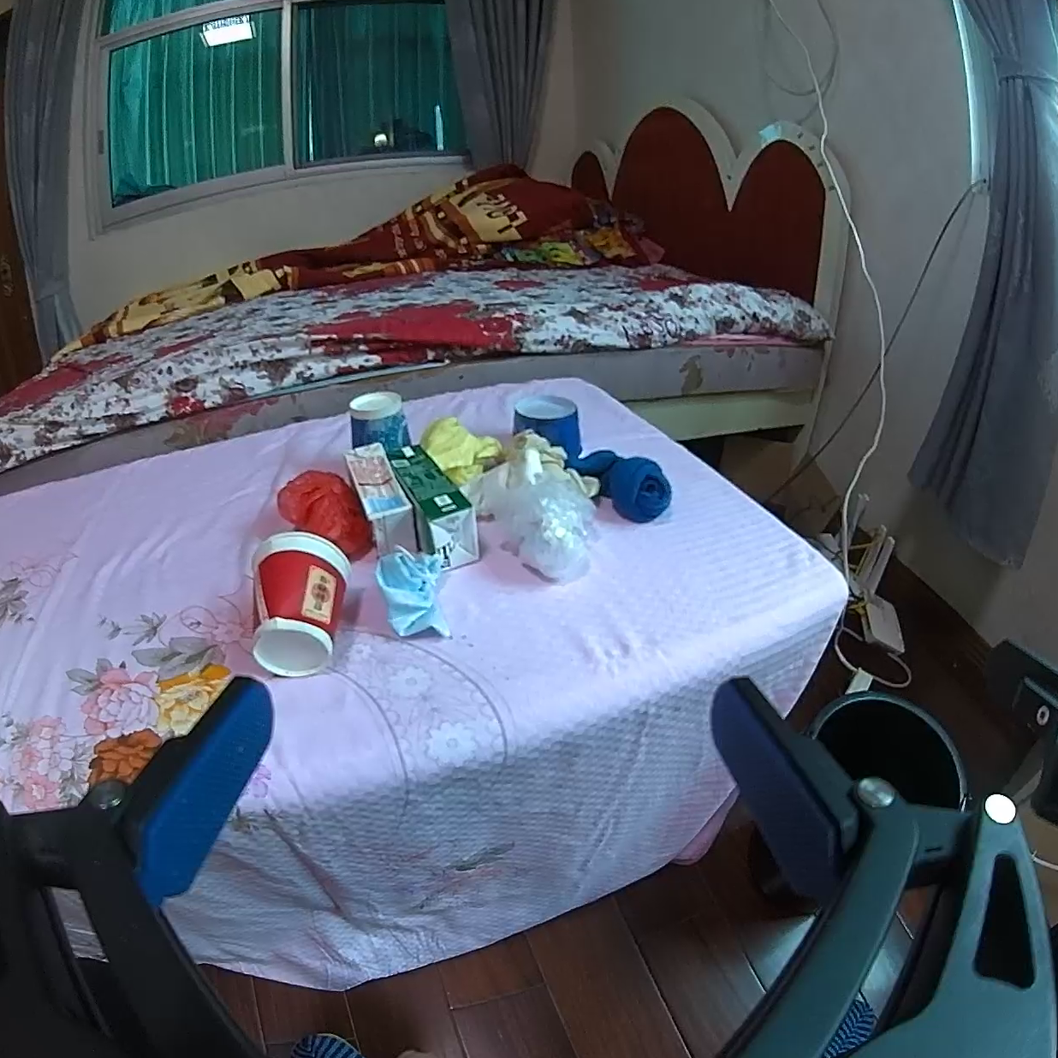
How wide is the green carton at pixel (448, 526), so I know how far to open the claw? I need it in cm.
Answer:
4.1 cm.
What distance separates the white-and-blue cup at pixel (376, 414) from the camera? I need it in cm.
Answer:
49.0 cm.
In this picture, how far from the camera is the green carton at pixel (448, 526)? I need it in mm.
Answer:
393 mm.
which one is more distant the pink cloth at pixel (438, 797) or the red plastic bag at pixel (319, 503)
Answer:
The red plastic bag.
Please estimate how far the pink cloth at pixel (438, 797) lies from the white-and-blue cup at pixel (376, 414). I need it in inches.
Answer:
13.8 in.
